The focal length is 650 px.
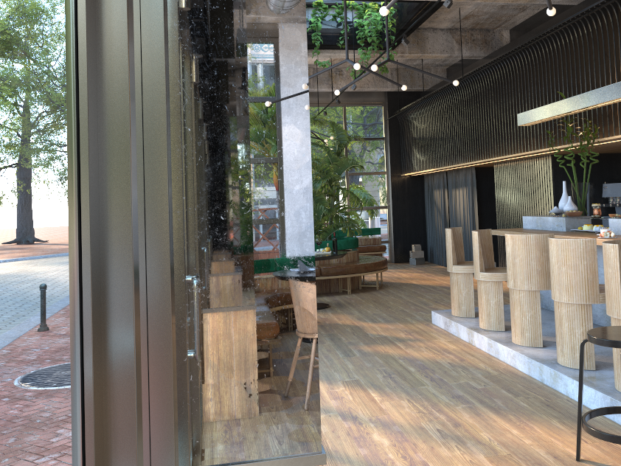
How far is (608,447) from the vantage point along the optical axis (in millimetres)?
3745

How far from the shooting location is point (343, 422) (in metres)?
4.50

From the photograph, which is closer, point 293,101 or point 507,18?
point 293,101

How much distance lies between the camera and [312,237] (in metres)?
1.83

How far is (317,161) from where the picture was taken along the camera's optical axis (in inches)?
430

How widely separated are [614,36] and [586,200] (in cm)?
181

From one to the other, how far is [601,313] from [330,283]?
521cm

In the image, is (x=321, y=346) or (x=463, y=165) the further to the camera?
(x=463, y=165)

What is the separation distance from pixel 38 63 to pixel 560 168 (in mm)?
9389

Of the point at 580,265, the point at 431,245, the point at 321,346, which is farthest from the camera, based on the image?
the point at 431,245

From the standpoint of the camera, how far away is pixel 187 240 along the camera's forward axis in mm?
1789

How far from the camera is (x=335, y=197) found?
37.7 ft

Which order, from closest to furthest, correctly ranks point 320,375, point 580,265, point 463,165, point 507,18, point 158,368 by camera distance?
point 158,368 → point 580,265 → point 320,375 → point 507,18 → point 463,165

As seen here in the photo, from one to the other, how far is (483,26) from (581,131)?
4273 mm

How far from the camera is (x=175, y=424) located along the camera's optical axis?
1.76 meters

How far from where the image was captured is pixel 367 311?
347 inches

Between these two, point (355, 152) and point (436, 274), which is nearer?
point (436, 274)

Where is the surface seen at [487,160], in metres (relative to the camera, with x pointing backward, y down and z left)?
(-10.17, -1.14, -2.80)

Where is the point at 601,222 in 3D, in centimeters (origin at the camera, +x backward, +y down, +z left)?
(-617, -9, -282)

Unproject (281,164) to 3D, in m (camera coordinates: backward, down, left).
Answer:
(-1.81, -0.19, 0.08)

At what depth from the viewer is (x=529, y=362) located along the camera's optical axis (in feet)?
17.3

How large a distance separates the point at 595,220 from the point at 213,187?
5.43 m

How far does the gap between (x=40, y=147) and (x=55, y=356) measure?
24 centimetres
